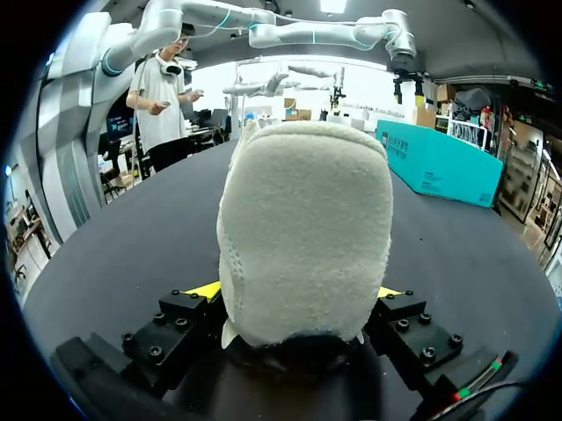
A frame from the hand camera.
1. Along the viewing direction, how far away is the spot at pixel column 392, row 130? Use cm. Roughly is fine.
~42 cm
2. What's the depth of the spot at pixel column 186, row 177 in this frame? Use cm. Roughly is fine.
~39 cm
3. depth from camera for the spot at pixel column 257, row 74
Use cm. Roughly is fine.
~157 cm
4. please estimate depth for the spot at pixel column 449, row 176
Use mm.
~266 mm
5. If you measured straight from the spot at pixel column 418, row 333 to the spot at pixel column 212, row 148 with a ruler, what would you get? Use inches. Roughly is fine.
~31 in
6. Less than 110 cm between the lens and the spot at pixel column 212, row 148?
Yes
